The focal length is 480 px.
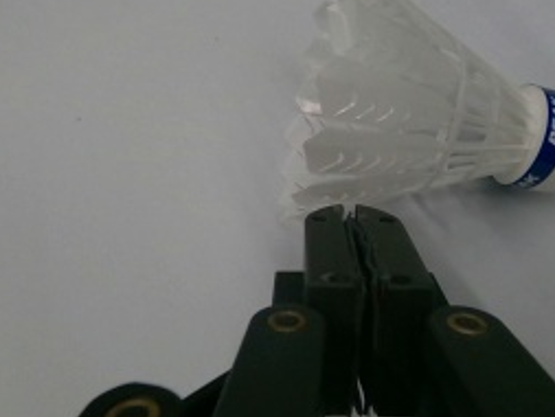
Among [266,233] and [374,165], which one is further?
[266,233]

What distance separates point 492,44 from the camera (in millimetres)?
153

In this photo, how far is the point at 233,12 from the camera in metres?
0.173

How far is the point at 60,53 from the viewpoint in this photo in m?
0.178

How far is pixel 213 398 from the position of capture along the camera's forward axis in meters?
0.063

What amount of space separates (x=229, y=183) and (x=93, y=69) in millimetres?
71

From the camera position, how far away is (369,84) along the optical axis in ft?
0.304

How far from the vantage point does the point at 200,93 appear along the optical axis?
0.162 metres

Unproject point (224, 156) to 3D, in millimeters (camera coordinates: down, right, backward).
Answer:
(-16, -16, -151)

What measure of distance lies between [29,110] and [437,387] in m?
0.162

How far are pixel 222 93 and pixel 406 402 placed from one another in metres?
0.118

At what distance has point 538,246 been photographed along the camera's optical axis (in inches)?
4.94

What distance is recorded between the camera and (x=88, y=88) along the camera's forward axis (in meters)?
0.170

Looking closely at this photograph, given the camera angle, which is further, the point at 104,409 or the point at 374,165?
the point at 374,165

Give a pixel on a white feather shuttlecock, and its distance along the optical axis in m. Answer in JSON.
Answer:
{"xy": [417, 119], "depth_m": 0.094}

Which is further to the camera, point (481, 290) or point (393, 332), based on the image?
point (481, 290)

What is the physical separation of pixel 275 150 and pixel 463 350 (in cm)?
9.9

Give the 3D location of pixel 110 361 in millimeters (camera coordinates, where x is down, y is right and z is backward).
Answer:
(42, -45, -132)
